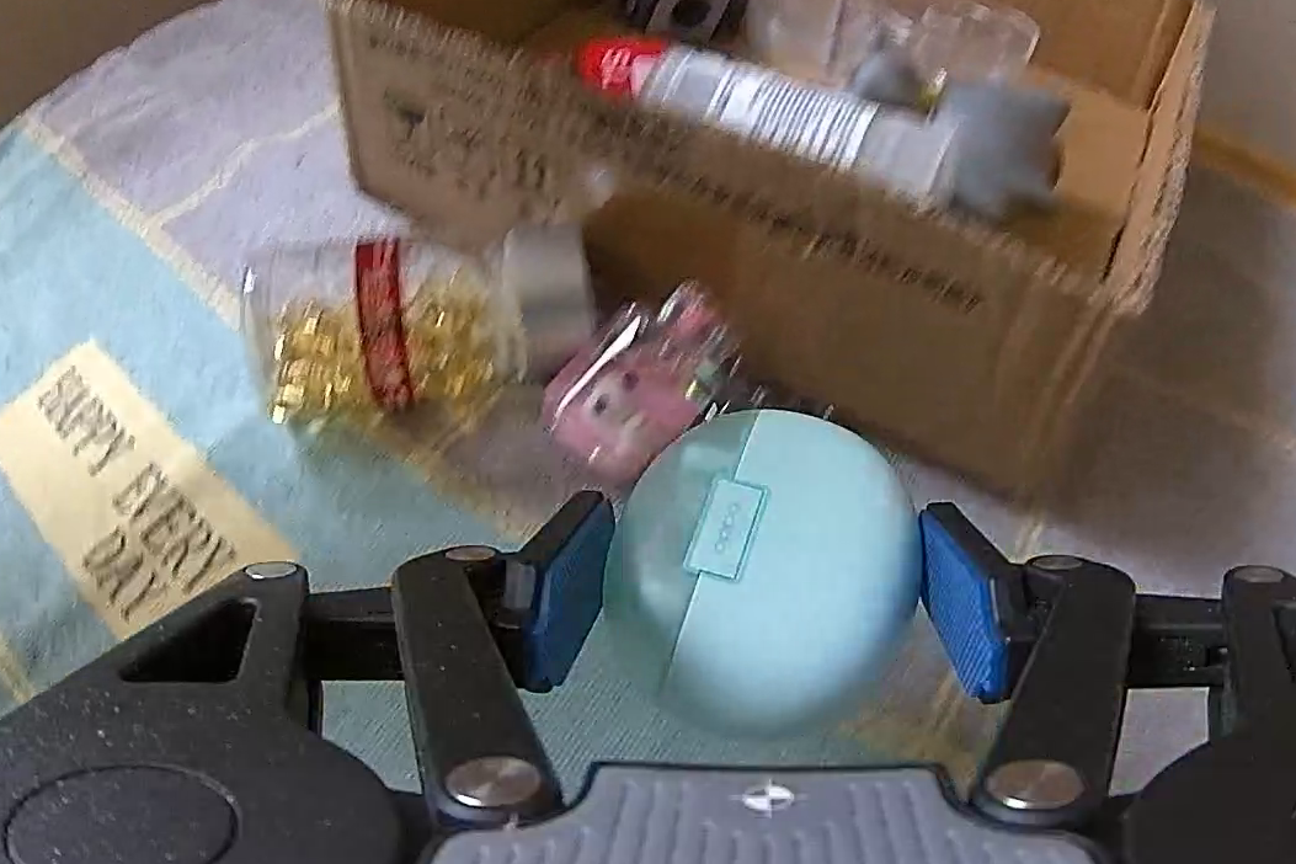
- Is the pale blue ball-shaped case @ 768,550 more than 10cm in width? True or false?
- false
- Would carrying the cardboard box @ 959,340 to the pale blue ball-shaped case @ 768,550 move it farther from the camera or closer to the camera?
- closer
- To reach the cardboard box @ 959,340 in this image, which way should the pale blue ball-shaped case @ 768,550 go vertically?
- up
